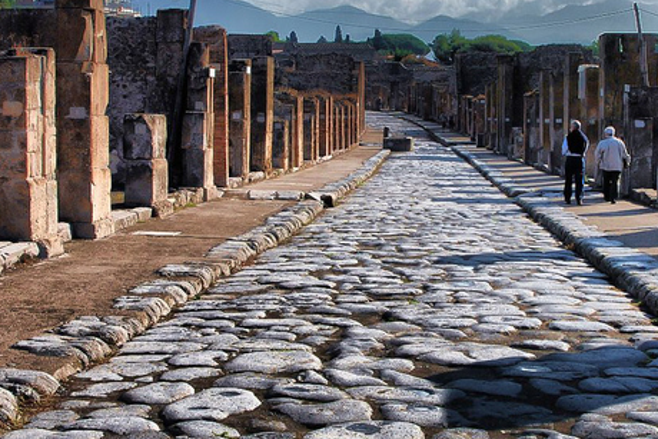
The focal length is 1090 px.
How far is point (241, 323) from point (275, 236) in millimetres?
5098

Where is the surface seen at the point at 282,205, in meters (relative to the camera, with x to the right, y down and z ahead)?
(-0.71, -0.22, 16.75)

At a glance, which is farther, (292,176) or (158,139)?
(292,176)

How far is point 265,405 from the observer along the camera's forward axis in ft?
17.1

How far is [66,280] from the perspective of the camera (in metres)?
8.87

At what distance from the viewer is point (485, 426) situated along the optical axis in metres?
4.81

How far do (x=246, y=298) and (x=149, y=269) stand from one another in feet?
4.59

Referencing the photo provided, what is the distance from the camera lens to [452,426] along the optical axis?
481 centimetres

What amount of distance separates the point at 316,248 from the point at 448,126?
2471 inches

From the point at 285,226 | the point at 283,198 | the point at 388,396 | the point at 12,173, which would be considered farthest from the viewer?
the point at 283,198

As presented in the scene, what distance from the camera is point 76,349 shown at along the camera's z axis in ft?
20.3

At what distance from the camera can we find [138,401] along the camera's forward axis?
17.5 ft

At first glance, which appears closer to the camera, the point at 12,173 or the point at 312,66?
the point at 12,173

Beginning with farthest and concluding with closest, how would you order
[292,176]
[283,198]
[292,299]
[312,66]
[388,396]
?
[312,66] → [292,176] → [283,198] → [292,299] → [388,396]

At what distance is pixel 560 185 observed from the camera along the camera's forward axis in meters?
23.0

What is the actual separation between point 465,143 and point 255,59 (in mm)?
28566

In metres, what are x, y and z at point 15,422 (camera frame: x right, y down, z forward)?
(-1.38, 0.90, 4.95)

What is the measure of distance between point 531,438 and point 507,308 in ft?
11.1

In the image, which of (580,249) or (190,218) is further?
(190,218)

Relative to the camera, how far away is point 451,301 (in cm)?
828

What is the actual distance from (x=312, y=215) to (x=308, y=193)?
2.70 meters

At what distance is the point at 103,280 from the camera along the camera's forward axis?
350 inches

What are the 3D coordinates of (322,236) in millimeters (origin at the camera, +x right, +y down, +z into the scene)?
(-74, 206, 13135)
